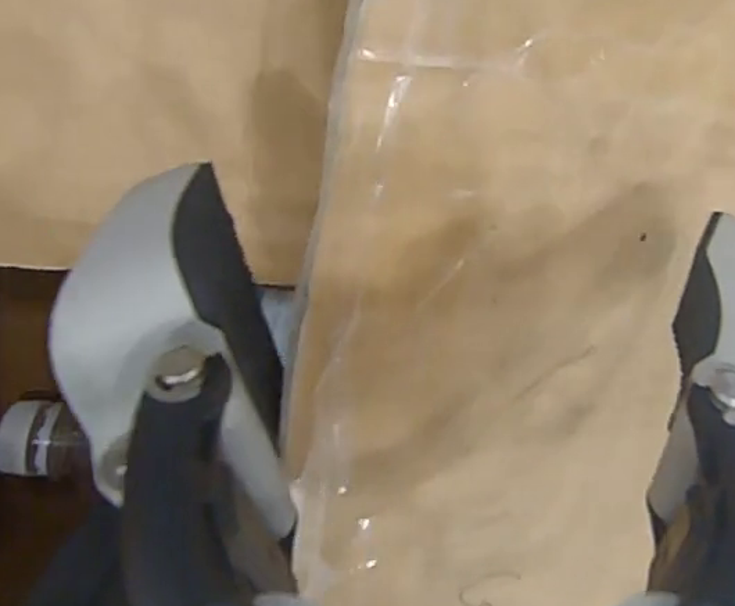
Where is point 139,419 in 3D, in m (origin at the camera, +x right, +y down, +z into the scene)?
(-0.028, 0.014, 0.089)

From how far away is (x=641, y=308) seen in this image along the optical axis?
0.142 m

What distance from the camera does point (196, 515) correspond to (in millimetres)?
80

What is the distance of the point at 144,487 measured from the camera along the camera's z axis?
0.273 ft

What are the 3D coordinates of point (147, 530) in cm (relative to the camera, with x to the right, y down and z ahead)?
(-2.4, 2.5, 8.0)

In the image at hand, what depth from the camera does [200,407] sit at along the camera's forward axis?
0.294 ft

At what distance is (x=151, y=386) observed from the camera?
0.092m

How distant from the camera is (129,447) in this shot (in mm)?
88

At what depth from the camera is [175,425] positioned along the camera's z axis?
8.8 centimetres

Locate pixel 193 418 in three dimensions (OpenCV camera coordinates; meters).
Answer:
(-0.021, 0.014, 0.089)

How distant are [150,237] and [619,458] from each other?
0.384 feet

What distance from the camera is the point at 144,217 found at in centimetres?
10.6

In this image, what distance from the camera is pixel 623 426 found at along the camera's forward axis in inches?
6.07
